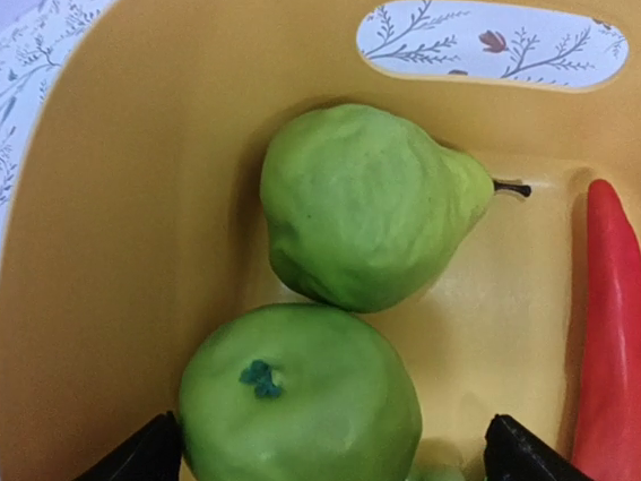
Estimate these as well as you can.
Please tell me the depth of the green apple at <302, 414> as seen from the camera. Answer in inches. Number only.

3.3

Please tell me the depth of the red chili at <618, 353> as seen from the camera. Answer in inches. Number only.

4.1

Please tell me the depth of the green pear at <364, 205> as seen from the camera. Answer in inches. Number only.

3.9

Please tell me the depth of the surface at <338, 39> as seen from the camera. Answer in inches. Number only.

3.9

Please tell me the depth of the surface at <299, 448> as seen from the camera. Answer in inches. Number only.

3.2

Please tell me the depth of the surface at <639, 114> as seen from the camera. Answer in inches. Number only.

3.8

